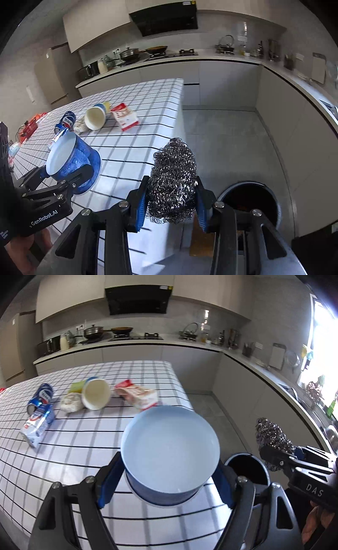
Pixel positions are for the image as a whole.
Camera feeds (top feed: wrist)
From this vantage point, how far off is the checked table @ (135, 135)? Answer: 29.5 cm
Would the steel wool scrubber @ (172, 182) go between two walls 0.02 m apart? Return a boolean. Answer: false
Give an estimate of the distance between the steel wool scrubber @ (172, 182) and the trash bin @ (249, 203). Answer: 48.1 cm
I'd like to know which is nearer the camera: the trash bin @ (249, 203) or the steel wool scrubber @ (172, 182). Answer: the steel wool scrubber
